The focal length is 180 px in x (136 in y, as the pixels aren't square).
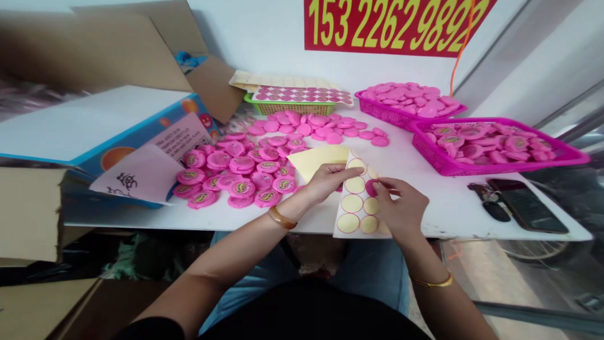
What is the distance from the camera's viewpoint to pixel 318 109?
26.03 inches

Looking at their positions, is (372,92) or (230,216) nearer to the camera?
(230,216)

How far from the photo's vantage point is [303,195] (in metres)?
0.293

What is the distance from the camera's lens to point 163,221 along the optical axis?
38.8 cm

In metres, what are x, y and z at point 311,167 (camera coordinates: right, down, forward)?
(0.023, -0.008, 0.383)

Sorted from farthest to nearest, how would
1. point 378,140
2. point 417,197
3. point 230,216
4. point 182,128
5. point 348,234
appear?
point 378,140 > point 182,128 > point 230,216 > point 348,234 > point 417,197

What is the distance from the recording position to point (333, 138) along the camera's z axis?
54.7 cm

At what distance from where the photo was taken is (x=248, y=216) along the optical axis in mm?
379

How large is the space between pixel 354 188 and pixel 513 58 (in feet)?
2.921

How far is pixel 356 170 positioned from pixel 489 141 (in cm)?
41.1

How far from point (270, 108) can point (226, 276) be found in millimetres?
663

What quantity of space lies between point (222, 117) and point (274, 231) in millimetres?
524

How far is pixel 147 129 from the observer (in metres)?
0.359

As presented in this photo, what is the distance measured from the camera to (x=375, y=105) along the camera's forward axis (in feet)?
2.117

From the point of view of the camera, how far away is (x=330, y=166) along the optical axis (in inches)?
12.53

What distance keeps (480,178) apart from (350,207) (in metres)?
0.431

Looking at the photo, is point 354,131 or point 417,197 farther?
point 354,131

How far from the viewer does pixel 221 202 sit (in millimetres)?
401

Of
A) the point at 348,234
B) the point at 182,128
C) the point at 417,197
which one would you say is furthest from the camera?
the point at 182,128

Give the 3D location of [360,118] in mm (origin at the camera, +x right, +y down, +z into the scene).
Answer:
(239, -277, 685)

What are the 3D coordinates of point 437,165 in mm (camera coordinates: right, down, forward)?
(370, -18, 445)

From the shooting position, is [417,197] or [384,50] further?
[384,50]

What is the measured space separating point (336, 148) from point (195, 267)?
0.341m
